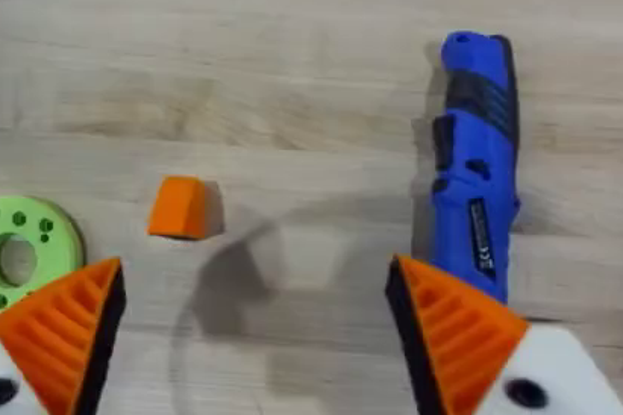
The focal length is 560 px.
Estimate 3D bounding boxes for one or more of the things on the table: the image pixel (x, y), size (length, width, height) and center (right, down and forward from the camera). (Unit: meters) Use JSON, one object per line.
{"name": "orange block", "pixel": [179, 209], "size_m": [0.036, 0.025, 0.088], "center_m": [-0.079, 0.001, 0.341]}
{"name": "blue electric screwdriver", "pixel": [476, 205], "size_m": [0.164, 0.048, 0.045], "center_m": [0.101, -0.026, 0.377]}

